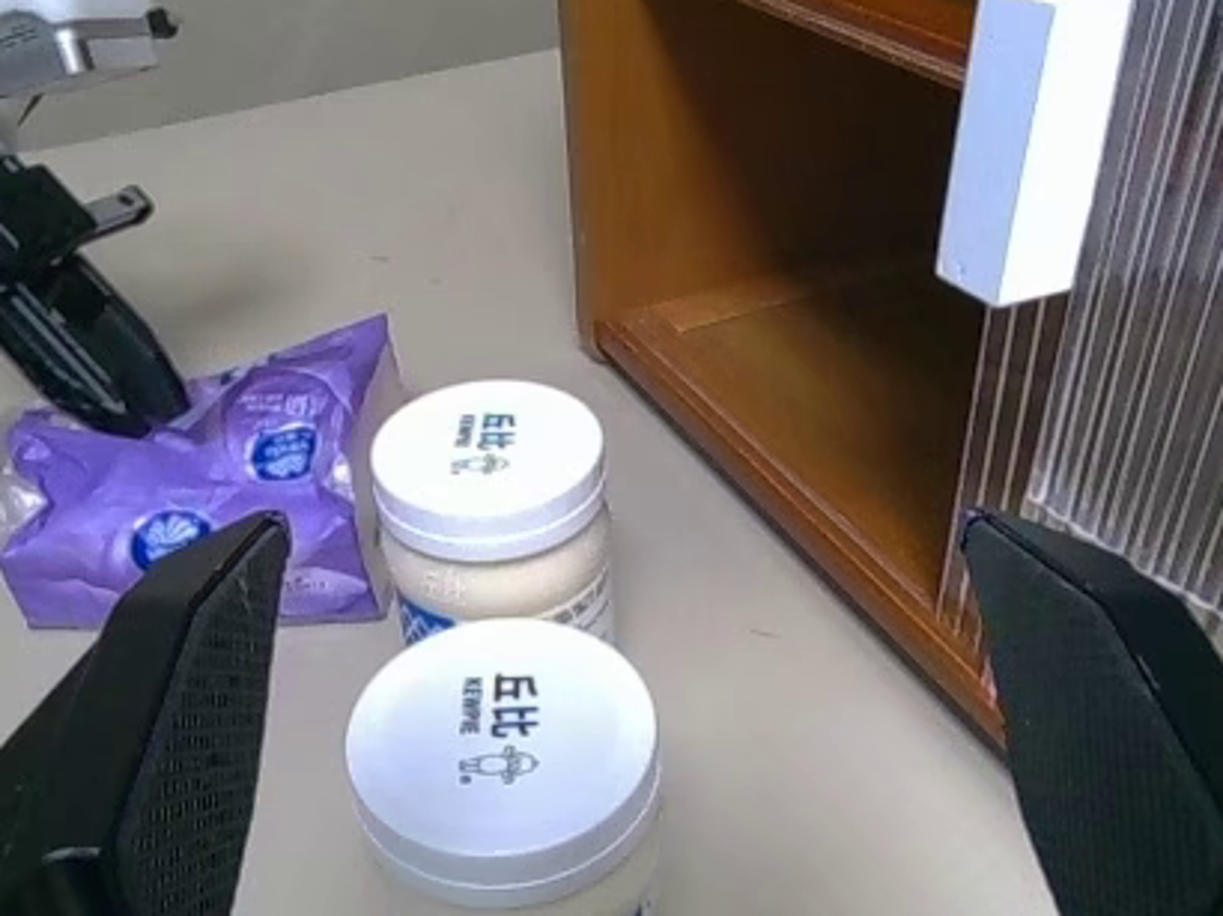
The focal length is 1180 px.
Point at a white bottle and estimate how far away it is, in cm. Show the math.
Location: (499, 747)
Endpoints: (372, 850), (658, 847)
Size in pixels = sqrt((658 - 372)**2 + (850 - 847)**2) = 286 px
Physical size ~ 4.8 cm
Depth = focal length * physical size / size in pixels = 1180 * 4.8 / 286 = 19.8 cm
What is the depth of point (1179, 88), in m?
0.199
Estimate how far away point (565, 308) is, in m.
0.497
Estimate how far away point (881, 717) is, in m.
0.312
